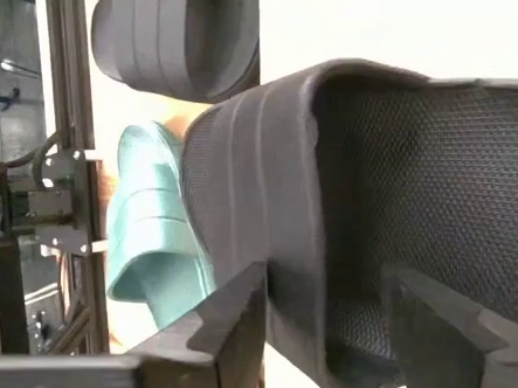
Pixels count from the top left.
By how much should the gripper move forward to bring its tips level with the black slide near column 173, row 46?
about 0.160 m

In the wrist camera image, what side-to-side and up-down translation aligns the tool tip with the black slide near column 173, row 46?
left 0.085 m, up 0.069 m

